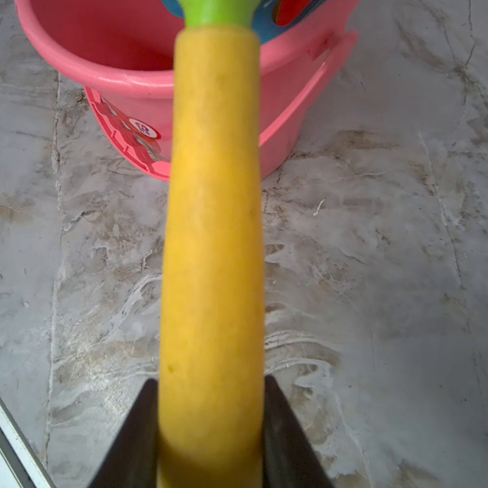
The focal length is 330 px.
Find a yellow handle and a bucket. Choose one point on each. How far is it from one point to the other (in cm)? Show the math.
Yellow handle: pixel (216, 413), depth ≈ 6.3 cm
Bucket: pixel (96, 21), depth ≈ 25.4 cm
Gap across the image ≈ 19.5 cm
Depth gap = 25.4 - 6.3 = 19.1 cm
Total distance = √(gap across the image² + depth gap²) = √(19.5² + 19.1²) = 27.3 cm
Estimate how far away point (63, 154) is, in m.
0.37
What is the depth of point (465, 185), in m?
0.28
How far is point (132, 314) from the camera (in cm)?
29.6
